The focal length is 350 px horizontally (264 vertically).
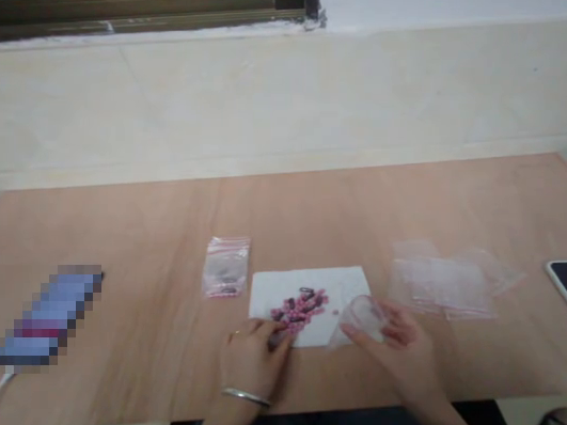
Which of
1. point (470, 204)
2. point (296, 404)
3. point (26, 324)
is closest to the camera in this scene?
point (296, 404)

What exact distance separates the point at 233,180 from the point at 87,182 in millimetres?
308

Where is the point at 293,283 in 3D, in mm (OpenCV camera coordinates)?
(17, 140, 557)

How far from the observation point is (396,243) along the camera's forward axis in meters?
0.582

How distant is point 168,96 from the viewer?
1.831ft

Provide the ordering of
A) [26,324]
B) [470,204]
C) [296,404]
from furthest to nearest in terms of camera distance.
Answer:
[470,204] > [26,324] > [296,404]

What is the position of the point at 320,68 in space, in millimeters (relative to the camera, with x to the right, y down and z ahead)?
(60, -306, 519)

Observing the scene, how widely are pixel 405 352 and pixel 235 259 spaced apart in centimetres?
31.6

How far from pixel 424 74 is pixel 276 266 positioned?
48.5cm

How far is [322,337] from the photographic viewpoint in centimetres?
49.2

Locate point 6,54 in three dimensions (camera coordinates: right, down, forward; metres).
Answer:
(-0.413, -0.312, 0.498)

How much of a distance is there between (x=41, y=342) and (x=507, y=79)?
0.880 m

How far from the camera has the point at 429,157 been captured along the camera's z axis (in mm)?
704

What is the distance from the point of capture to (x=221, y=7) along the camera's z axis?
1.451 feet

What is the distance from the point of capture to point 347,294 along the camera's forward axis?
534 mm

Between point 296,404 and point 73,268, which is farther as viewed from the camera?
point 73,268

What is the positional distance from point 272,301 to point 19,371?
0.340m

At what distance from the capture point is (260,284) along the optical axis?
0.562 m

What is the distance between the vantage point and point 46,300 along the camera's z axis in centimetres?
55.6

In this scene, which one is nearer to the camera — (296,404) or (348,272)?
(296,404)

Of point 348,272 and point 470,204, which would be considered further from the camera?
point 470,204

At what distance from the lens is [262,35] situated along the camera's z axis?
47.3 centimetres

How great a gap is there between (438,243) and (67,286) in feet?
1.897
